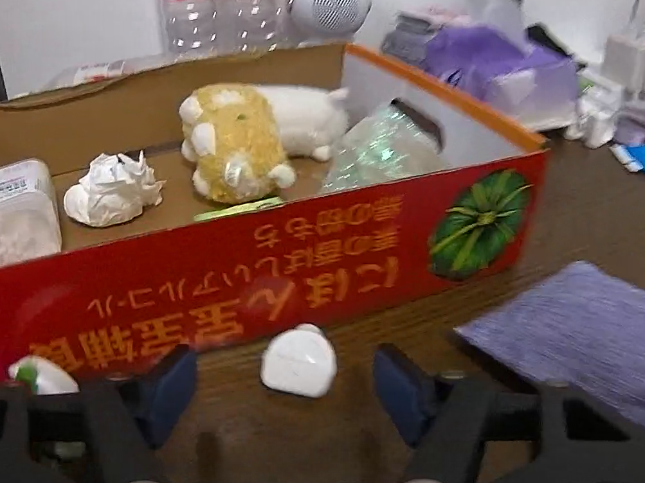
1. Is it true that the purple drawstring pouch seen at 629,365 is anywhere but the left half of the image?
yes
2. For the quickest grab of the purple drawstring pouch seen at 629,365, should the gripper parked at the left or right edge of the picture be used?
right
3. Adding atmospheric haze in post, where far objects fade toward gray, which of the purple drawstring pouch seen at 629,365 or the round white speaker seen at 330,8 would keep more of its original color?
the purple drawstring pouch
